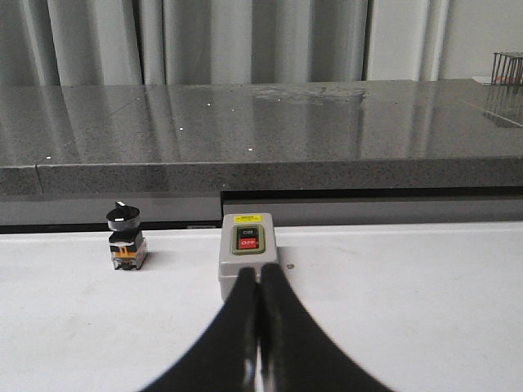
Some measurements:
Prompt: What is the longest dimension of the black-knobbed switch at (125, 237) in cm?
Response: 7.6

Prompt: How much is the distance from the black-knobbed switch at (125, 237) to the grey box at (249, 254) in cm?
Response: 14.2

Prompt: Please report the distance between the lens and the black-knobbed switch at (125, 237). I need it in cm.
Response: 43.4

